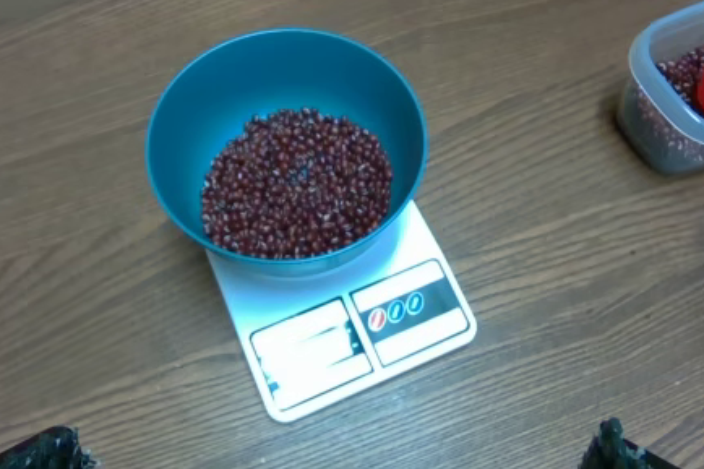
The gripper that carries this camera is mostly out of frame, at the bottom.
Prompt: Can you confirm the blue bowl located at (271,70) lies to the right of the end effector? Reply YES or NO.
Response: NO

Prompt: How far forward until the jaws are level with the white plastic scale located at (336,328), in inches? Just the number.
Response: 9.1

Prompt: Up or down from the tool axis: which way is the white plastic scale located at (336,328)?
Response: down

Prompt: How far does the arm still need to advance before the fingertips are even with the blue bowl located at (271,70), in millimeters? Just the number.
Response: 318

